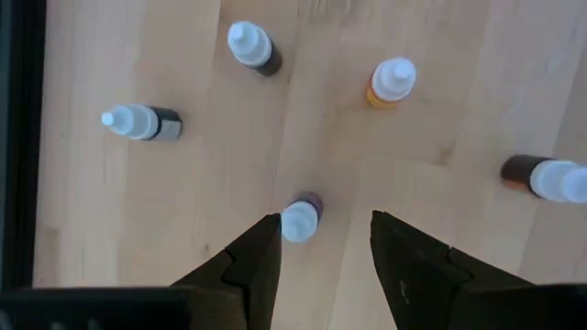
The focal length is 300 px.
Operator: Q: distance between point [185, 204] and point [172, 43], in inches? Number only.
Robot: 4
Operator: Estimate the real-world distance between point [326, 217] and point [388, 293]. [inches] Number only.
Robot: 3
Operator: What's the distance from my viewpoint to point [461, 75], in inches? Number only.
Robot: 6
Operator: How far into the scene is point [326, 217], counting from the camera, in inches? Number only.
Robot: 7
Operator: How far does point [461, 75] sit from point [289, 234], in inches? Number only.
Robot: 5
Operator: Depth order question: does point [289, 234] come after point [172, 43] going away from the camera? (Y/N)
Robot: N
